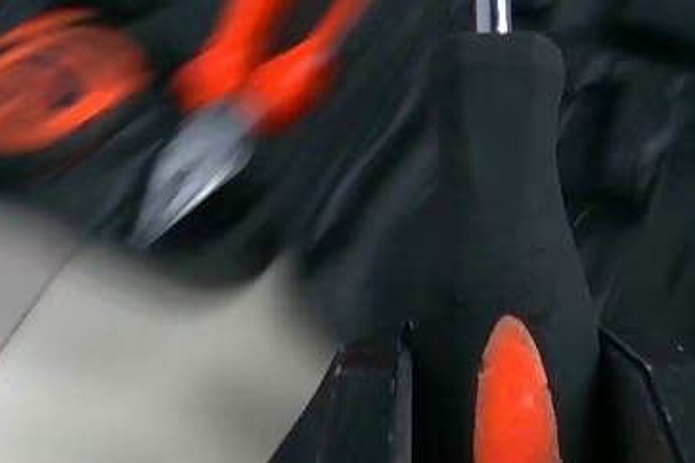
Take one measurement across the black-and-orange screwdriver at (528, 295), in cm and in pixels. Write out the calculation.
Actual size: about 1.8 cm
Opposite edges: (429, 299), (588, 293)
Apparent size = sqrt((588 - 429)^2 + (299 - 293)^2) = 159 px
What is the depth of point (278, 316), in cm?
21.0
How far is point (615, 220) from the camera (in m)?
0.210
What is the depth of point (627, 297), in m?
0.199
